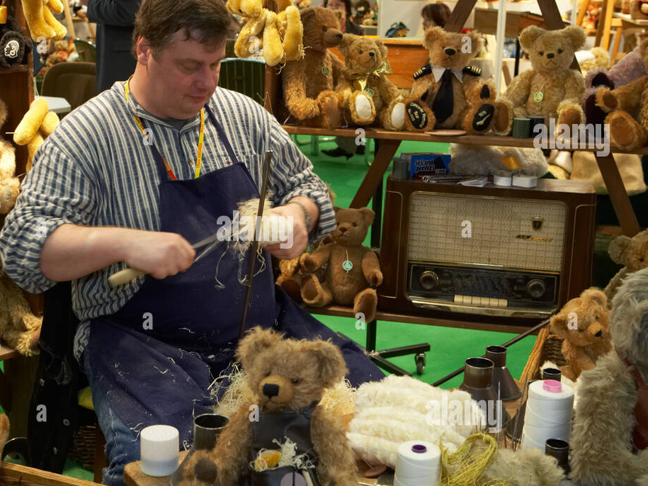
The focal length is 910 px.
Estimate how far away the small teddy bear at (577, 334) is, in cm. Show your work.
Edge pixels: (576, 297), (576, 379)
Actual size: about 23.2 cm
Apparent size = 379 - 297 = 82 px
Depth = focal length * actual size / apparent size = 910 * 23.2 / 82 = 257.5 cm
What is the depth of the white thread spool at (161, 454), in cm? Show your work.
Edge pixels: (159, 424), (159, 477)
Actual size: about 9.1 cm
Apparent size = 477 - 424 = 53 px
Depth = focal length * actual size / apparent size = 910 * 9.1 / 53 = 156.2 cm
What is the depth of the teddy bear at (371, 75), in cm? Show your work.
Edge pixels: (367, 36), (367, 126)
Actual size: about 31.4 cm
Apparent size = 126 - 36 = 90 px
Depth = focal length * actual size / apparent size = 910 * 31.4 / 90 = 317.5 cm
